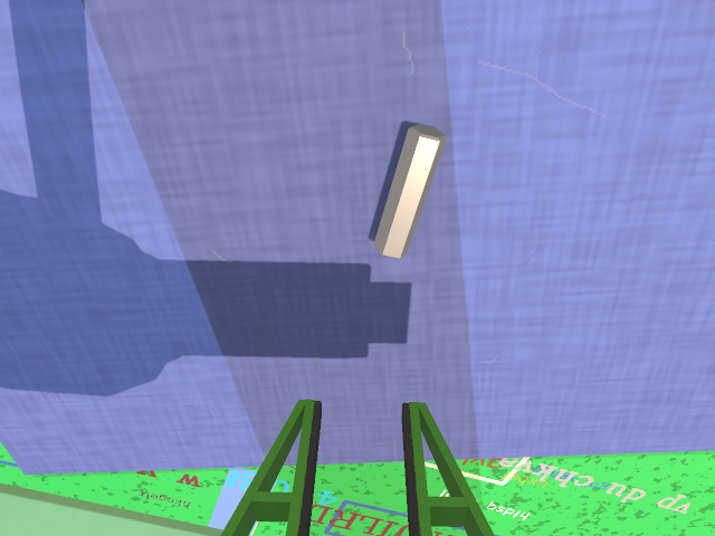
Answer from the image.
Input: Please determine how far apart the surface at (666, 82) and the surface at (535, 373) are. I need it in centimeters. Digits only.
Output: 9.4
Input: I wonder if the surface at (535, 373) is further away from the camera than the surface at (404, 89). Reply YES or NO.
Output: YES.
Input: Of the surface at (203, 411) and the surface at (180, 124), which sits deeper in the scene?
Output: surface at (203, 411)
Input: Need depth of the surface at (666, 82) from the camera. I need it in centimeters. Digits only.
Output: 11.5
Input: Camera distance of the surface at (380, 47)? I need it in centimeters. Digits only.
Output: 11.2
